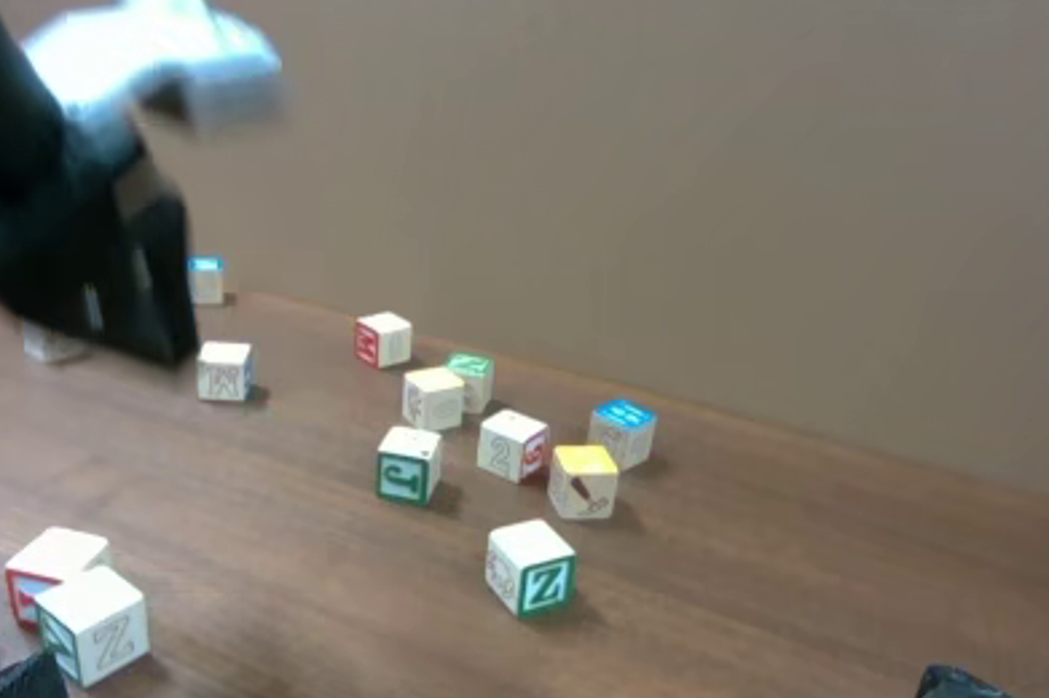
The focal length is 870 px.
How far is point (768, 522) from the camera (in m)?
0.499
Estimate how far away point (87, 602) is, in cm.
33.4
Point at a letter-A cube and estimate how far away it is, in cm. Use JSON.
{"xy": [63, 551], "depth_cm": 36.1}
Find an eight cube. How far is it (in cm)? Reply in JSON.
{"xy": [529, 559], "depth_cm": 39.1}
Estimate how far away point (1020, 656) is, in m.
0.409
